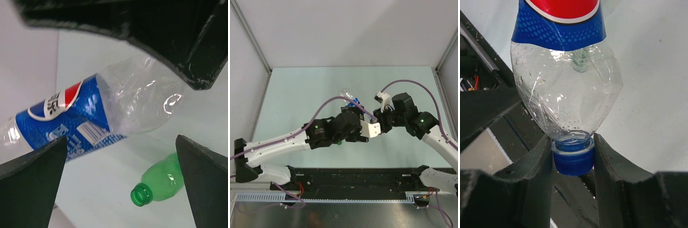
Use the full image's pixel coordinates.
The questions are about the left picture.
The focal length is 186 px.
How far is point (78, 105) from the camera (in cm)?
14.2
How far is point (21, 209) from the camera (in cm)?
8.2
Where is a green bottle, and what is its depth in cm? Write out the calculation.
Position in the image: (163, 181)
Endpoints: (149, 168), (167, 199)
Size in pixels = √((167 − 149)² + (199 − 168)²) = 36 px
Physical size ≈ 5.5 cm
Distance from the camera = focal length × physical size ÷ size in pixels = 186 × 5.5 ÷ 36 = 28.4 cm
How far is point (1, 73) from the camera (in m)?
0.561
